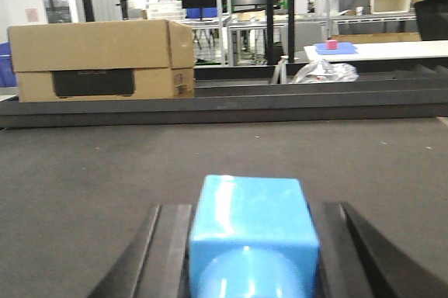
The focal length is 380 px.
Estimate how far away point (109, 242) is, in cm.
58.3
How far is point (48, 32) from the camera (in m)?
1.031
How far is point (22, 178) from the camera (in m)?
0.799
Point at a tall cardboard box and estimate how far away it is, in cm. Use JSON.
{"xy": [119, 60], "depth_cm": 103.4}
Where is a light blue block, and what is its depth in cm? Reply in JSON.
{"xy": [254, 242], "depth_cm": 8.4}
